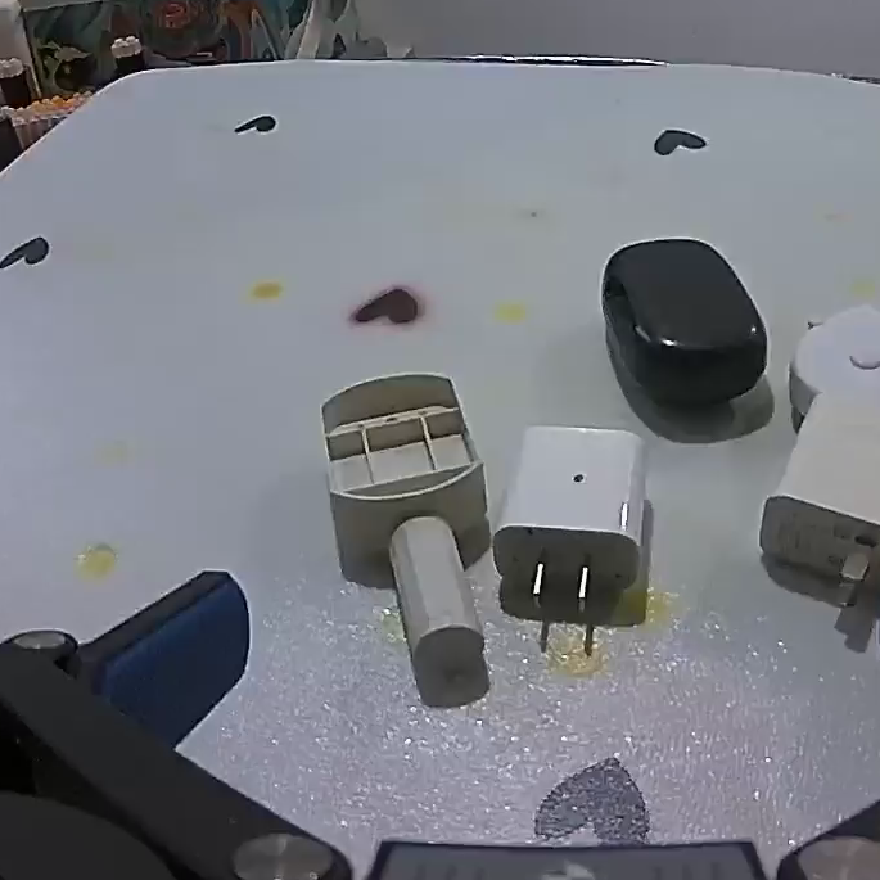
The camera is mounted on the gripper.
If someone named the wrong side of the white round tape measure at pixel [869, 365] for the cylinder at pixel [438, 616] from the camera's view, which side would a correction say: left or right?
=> left
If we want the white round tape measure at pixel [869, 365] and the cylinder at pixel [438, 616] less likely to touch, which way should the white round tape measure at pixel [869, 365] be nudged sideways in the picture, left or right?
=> right
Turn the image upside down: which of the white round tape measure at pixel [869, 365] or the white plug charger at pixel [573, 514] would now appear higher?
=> the white plug charger
